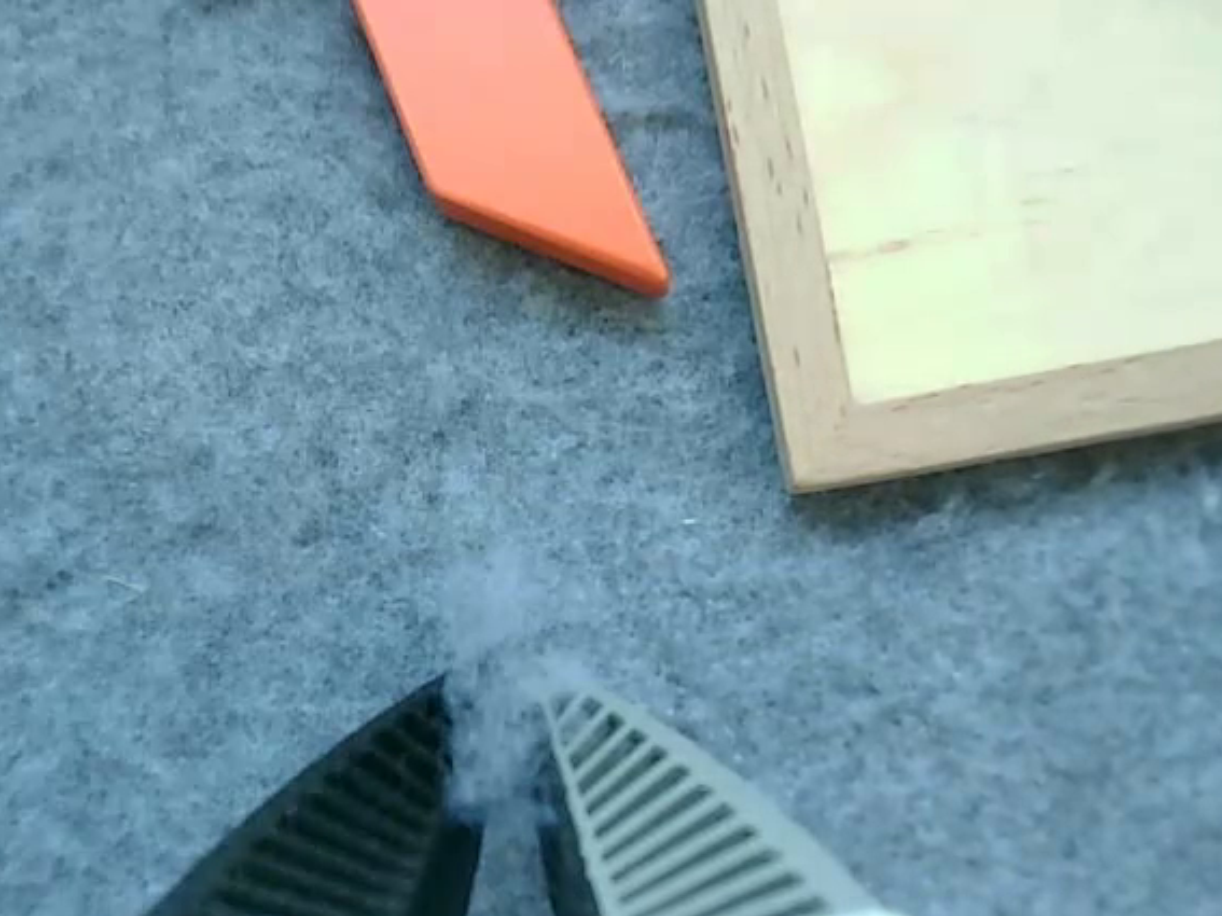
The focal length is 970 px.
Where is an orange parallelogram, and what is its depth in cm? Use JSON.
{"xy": [514, 149], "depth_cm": 12.7}
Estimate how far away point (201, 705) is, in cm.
13.7
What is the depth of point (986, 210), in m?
0.13
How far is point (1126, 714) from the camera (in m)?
0.12
